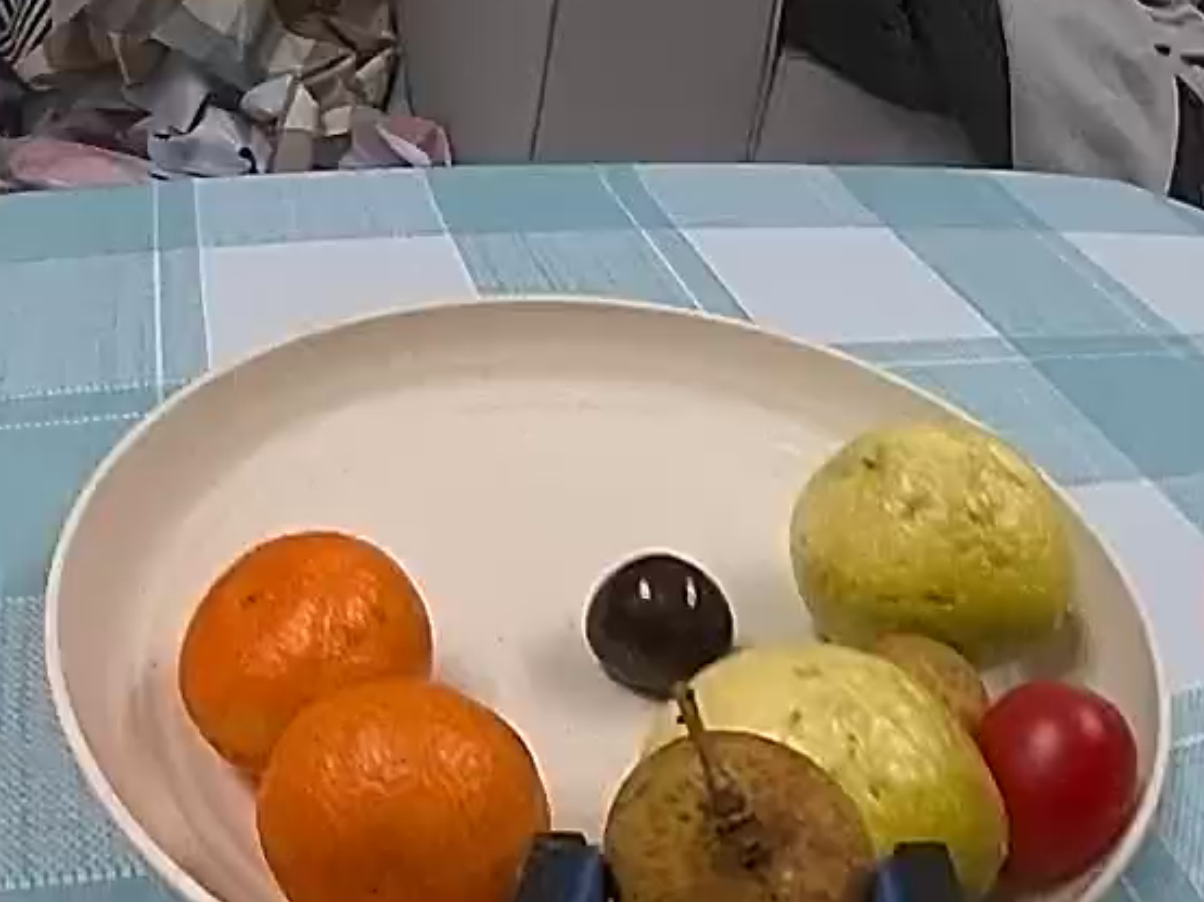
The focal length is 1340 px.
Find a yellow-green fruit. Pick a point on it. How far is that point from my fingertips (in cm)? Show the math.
Where the fingertips would meet: at (733, 893), depth ≈ 13.1 cm
Yellow-green fruit: at (923, 527), depth ≈ 28.3 cm
Forward = object depth − fingertip depth = 28.3 − 13.1 = 15.2 cm
Right of the fingertips ≈ 4.0 cm
Down from the fingertips ≈ -3.8 cm
Total distance = √(forward² + right² + down²) = √(15.2² + 4.0² + (-3.8)²) = 16.2 cm
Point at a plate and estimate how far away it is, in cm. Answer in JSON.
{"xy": [513, 449], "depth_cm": 35.3}
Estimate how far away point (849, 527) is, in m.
0.29
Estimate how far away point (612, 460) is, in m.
0.36
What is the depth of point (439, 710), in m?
0.22
